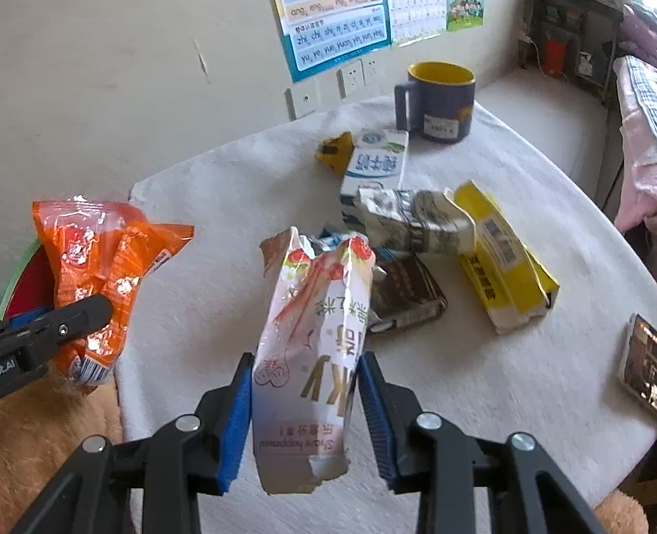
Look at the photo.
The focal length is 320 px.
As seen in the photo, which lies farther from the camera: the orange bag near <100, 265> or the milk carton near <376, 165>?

the milk carton

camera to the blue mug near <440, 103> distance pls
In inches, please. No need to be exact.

13 inches

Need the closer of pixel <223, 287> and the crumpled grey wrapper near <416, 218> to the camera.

the crumpled grey wrapper near <416, 218>

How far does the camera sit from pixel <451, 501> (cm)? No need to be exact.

5 centimeters

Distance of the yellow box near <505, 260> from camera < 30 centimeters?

yes

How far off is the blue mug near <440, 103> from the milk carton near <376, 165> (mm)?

132 millimeters

